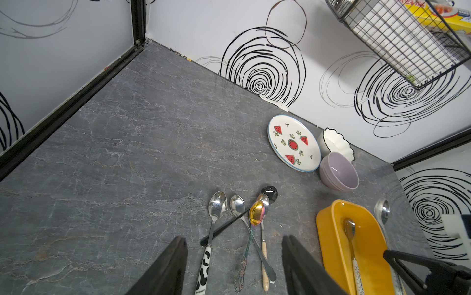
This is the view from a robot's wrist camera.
Q: Should a hand pushing the black-spotted white handle near [203, 272] toward the gripper rest on its left side, camera's view? Return JSON.
A: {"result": "yes"}
Q: If the gripper moved sideways into the black-spotted white handle near [203, 272], which side of the gripper, left or right, would trail behind the contact, as the camera sees it? Return JSON.
A: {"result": "right"}
Q: If the image were displayed upside down on a monitor, which of the iridescent spoon near [257, 210] or the black-spotted white handle near [203, 272] would a viewer see further down the screen? Return JSON.
A: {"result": "the iridescent spoon"}
